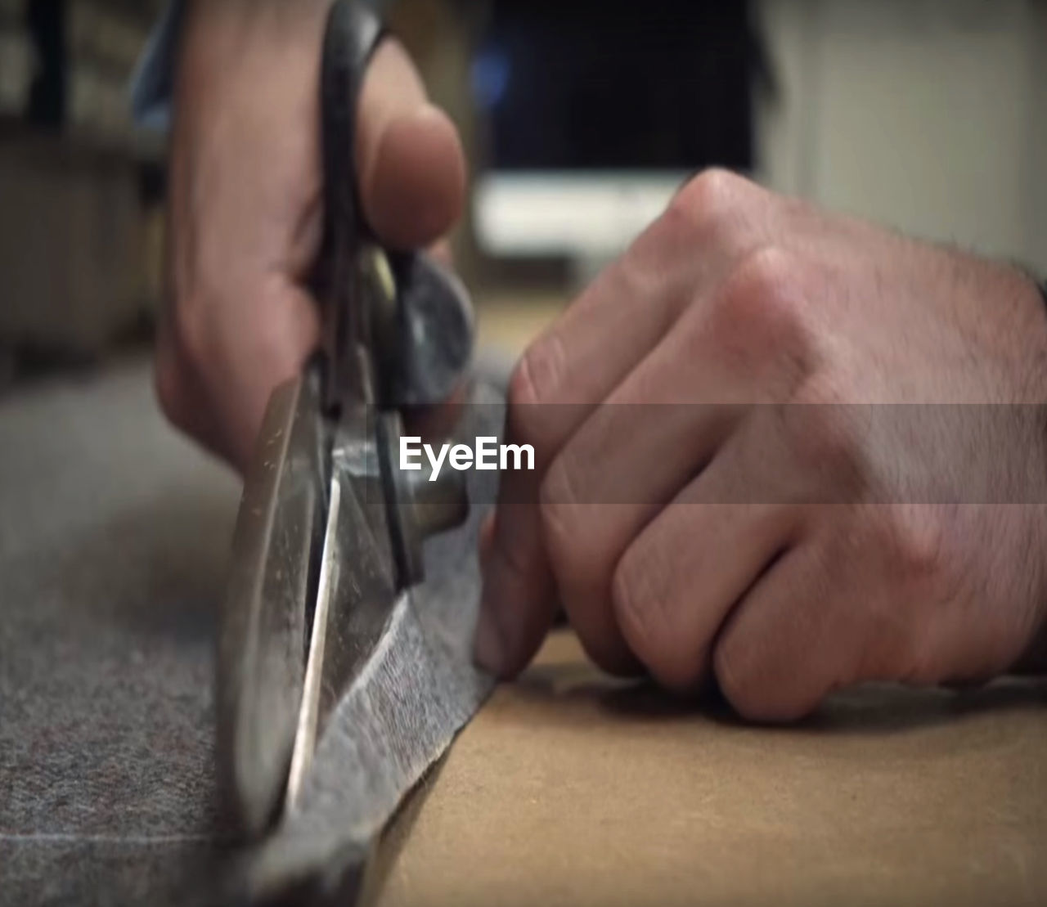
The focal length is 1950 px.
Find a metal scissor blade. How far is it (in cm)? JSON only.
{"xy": [270, 605], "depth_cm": 46.6}
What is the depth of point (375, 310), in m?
0.676
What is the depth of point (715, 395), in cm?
56.1
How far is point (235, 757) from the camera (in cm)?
43.3
